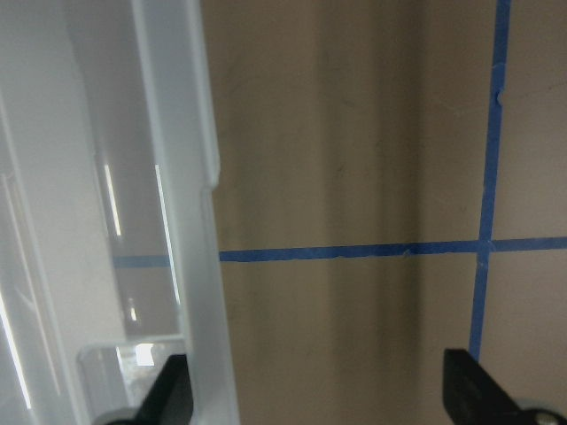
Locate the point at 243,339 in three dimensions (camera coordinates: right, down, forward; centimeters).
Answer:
(-3.8, 10.9, 34.4)

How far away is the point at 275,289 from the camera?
13.09 inches

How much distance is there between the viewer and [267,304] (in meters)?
0.336

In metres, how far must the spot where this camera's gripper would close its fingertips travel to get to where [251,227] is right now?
0.171

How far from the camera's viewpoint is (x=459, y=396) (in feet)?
0.434

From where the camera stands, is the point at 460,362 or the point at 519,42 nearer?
the point at 460,362

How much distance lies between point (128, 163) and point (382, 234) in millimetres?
201

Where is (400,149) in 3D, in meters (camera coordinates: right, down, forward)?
(0.083, -0.045, 0.306)

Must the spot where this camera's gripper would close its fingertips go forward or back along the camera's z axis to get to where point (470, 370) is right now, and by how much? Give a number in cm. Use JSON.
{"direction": "back", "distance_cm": 3.2}

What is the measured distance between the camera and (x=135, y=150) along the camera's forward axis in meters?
0.302

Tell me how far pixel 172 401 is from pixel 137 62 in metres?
0.241

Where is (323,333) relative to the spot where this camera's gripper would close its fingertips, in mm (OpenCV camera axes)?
(19, 44, 184)

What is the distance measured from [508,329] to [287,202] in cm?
21.8

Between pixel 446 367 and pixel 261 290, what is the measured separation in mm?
204

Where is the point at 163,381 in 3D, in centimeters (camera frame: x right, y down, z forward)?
(-3.8, 5.2, 12.4)

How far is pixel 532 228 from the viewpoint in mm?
324

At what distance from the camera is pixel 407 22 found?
284 mm

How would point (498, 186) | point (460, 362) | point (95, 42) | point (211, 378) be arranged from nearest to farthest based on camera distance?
point (460, 362) → point (211, 378) → point (95, 42) → point (498, 186)

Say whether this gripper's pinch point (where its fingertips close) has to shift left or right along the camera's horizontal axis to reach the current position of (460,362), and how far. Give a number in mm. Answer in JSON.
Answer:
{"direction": "right", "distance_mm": 45}

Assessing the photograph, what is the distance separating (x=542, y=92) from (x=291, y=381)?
0.302 metres

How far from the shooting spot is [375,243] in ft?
1.065

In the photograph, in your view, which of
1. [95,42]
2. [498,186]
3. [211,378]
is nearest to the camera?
[211,378]

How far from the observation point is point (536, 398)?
1.194 ft

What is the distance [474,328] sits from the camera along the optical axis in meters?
0.345

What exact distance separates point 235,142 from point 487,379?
0.229m

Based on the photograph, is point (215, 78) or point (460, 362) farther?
point (215, 78)
